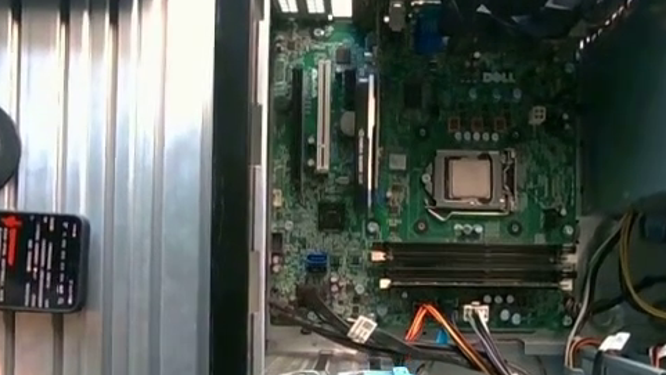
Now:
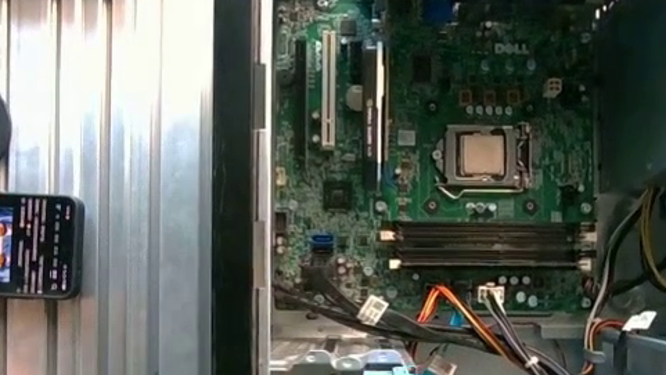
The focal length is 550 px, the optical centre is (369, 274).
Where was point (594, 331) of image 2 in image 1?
[574, 349]
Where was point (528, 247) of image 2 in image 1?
[512, 267]
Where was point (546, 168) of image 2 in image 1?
[530, 191]
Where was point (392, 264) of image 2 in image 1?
[382, 284]
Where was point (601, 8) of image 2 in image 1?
[585, 40]
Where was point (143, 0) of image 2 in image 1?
[147, 27]
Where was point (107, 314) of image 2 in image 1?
[110, 327]
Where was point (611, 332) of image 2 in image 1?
[589, 350]
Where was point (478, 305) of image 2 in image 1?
[463, 323]
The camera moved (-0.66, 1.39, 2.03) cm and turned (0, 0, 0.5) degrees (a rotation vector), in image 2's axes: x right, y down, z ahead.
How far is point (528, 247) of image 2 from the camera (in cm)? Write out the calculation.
In image 1: (512, 267)
Lens distortion: small
Without the rotation = (512, 267) rotated by (0, 0, -0.5) degrees = (512, 266)
Disparity in y = 266 − 247 = 19 px
Pixels from centre = 266 − 274 = -8 px
Depth = (focal length × move down − pixels from centre × move ahead) ÷ disparity = (550 × 1.39 − (-8) × 2.03) ÷ 19 = (764.5 − (-16.24)) ÷ 19 = 780.74 ÷ 19 = 41.1 cm
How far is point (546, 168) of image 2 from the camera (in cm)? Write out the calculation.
In image 1: (530, 191)
Lens distortion: small
Without the rotation = (530, 191) rotated by (0, 0, -0.5) degrees = (529, 190)
Disparity in y = 190 − 168 = 22 px
Pixels from centre = 190 − 274 = -84 px
Depth = (focal length × move down − pixels from centre × move ahead) ÷ disparity = (550 × 1.39 − (-84) × 2.03) ÷ 22 = (764.5 − (-170.52)) ÷ 22 = 935.02 ÷ 22 = 42.5 cm
